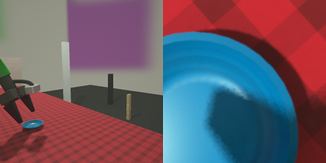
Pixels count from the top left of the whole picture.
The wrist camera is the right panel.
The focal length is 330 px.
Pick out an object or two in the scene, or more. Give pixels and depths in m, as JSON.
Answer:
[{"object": "bowl", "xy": [192, 128], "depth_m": 0.133}]

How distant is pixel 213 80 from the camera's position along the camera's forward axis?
0.133 metres

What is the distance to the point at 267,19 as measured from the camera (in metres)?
0.136

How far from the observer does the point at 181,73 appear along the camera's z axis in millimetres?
133

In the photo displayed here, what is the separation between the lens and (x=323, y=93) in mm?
135

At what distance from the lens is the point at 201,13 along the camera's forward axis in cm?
13.7

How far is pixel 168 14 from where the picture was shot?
13.8cm

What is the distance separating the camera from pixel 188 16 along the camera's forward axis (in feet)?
0.450
